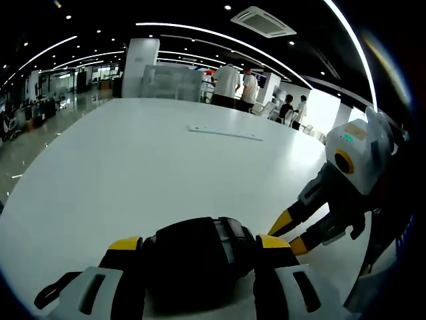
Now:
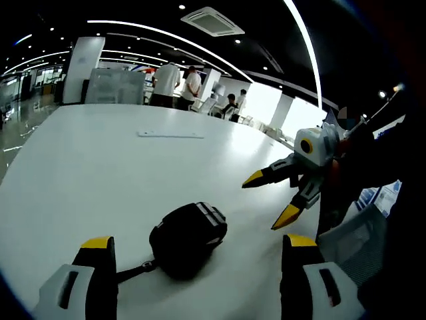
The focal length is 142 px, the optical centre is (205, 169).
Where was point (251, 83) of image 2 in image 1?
[310, 89]
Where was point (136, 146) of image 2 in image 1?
[181, 139]
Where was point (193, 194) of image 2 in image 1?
[232, 201]
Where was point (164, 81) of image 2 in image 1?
[224, 82]
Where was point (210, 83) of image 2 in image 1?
[270, 88]
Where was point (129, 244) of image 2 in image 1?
hidden
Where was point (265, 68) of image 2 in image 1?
[322, 73]
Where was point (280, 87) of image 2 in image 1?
[338, 94]
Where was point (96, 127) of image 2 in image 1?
[144, 118]
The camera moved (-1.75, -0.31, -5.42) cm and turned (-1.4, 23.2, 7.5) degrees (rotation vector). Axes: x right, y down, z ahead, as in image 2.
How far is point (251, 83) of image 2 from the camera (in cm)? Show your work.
Same point in image 1: (310, 89)
Lens distortion: too large to triangulate
Depth by eye: about 552.7 cm
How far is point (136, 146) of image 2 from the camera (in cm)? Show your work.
Same point in image 1: (181, 139)
Lens distortion: too large to triangulate
Depth by eye: about 36.1 cm
